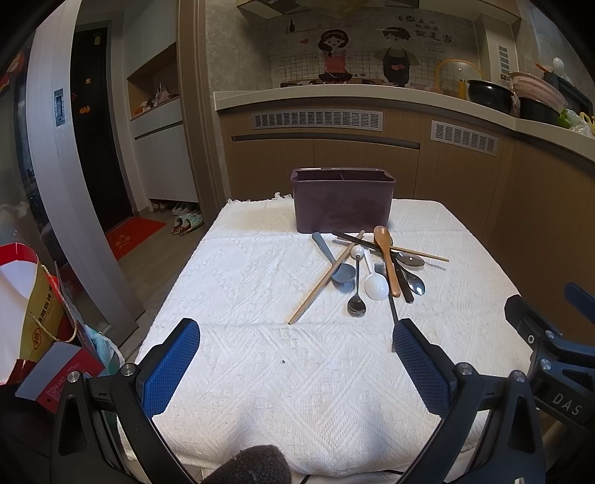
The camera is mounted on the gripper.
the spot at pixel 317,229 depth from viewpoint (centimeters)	44
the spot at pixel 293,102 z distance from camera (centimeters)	83
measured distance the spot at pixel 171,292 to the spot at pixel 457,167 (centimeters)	100
